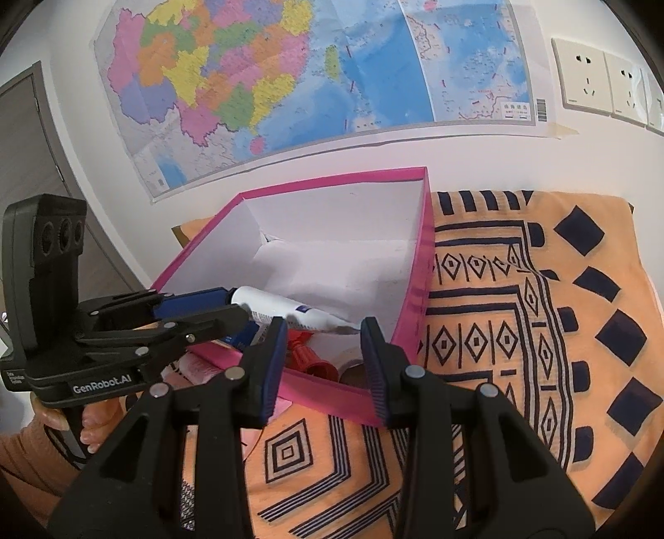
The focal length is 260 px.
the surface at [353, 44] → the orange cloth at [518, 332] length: 359 mm
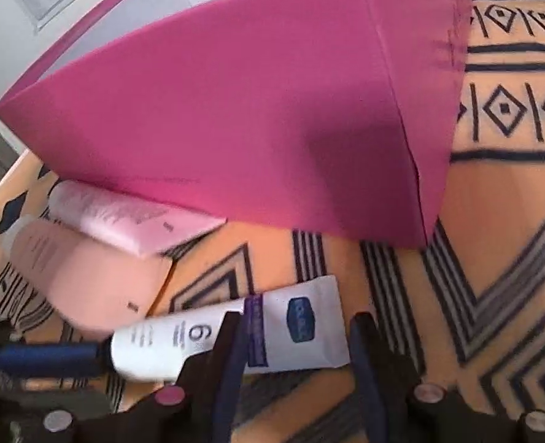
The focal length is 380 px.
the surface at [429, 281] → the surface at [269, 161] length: 70 mm
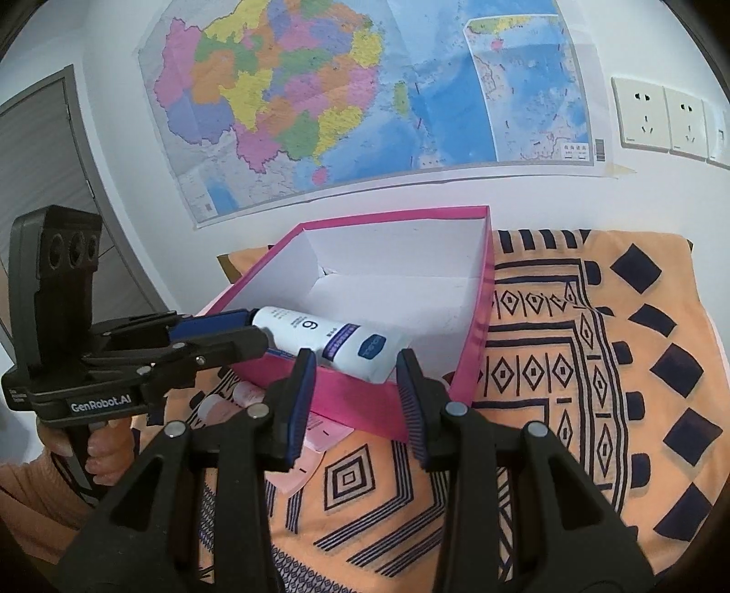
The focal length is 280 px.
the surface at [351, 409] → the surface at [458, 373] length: 102 mm
